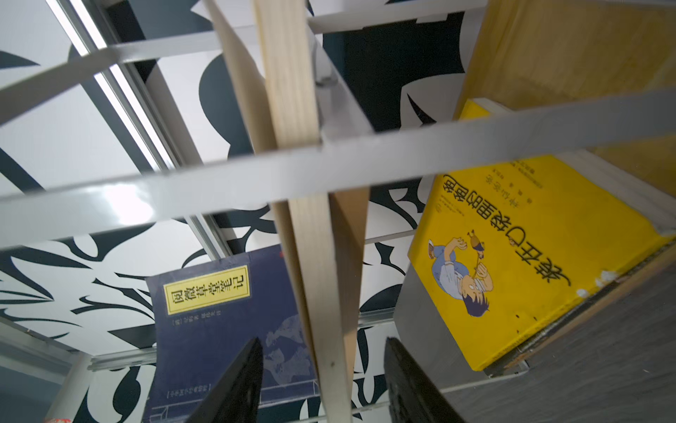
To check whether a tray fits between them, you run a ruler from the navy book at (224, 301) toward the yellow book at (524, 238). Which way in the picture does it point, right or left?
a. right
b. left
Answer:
a
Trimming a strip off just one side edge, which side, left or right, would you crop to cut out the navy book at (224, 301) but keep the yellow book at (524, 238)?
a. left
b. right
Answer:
a
